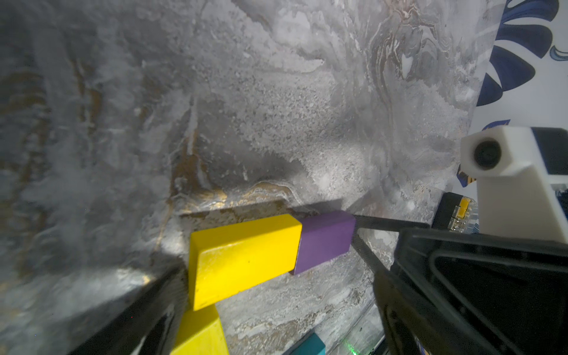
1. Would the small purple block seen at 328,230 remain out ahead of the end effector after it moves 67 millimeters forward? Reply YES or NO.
NO
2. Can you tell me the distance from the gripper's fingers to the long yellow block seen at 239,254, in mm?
23 millimeters
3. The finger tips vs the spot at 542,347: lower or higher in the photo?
higher
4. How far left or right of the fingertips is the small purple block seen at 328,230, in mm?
34 millimeters right
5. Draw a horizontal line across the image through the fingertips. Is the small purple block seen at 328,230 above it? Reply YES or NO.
YES
